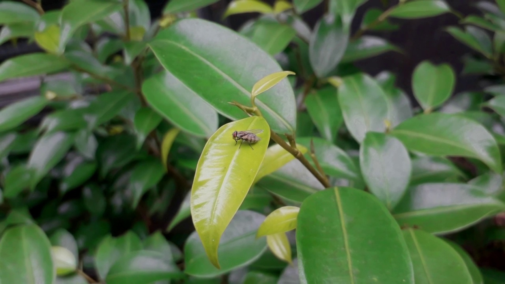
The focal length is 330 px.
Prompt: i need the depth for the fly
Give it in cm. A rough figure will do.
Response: 8 cm

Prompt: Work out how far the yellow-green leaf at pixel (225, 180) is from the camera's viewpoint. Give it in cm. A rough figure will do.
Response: 8 cm

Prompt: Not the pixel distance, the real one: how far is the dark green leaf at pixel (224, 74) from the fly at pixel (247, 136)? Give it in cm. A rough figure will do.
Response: 3 cm

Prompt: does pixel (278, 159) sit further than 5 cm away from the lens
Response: Yes

